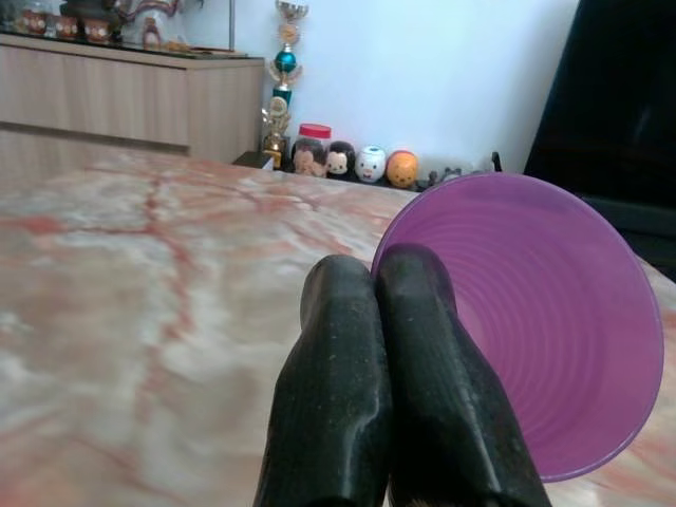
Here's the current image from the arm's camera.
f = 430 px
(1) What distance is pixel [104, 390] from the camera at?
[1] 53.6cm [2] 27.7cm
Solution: 2
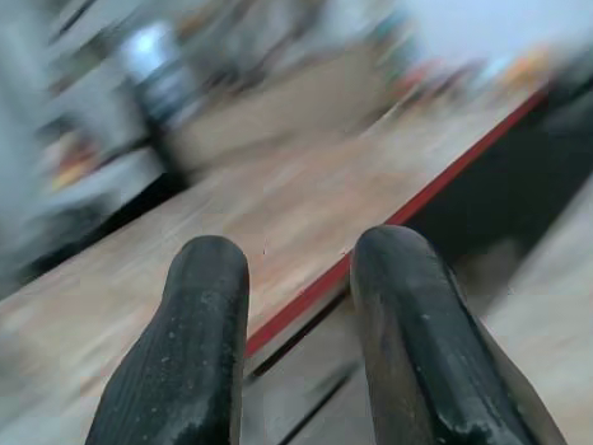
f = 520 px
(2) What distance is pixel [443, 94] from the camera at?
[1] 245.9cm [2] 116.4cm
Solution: 2
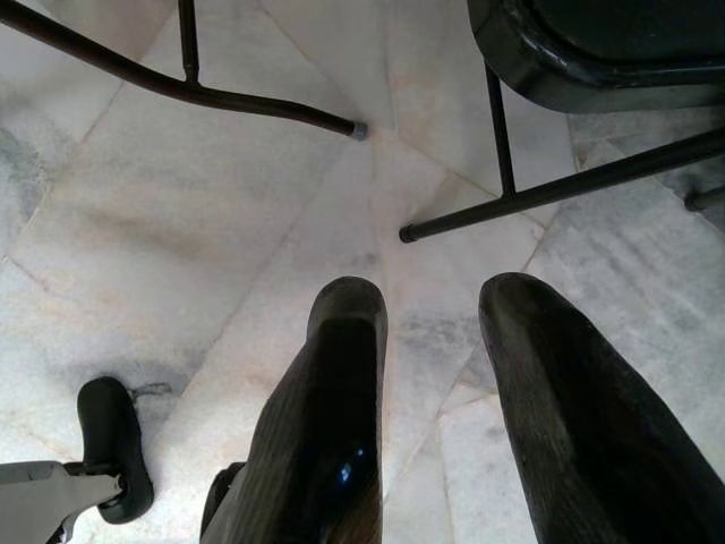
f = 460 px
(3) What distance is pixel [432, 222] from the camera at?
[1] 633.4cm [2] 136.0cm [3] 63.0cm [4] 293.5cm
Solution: 3
